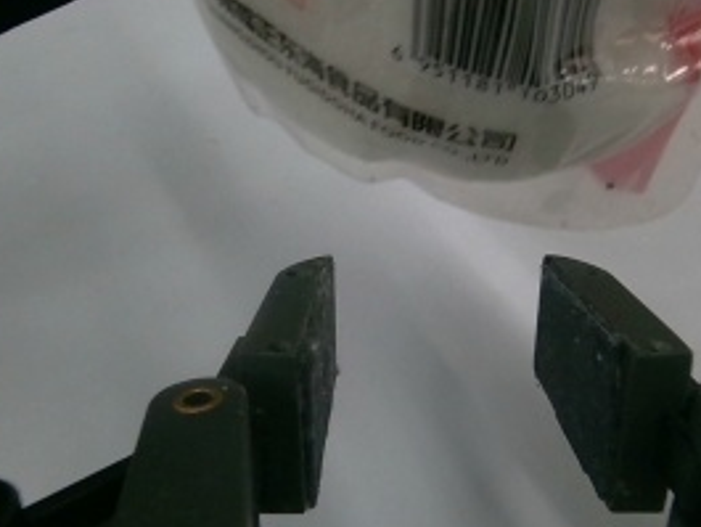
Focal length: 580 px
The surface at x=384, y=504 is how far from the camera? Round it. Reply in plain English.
It's roughly 14 cm from the lens.
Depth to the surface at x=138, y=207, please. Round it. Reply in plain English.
Close to 23 cm.
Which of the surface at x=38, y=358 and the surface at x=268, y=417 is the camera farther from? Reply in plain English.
The surface at x=38, y=358 is farther.
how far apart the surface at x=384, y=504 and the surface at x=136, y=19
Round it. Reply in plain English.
That's roughly 29 cm.
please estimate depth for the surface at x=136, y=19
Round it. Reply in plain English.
32 cm or so.
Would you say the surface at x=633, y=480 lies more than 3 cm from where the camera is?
yes
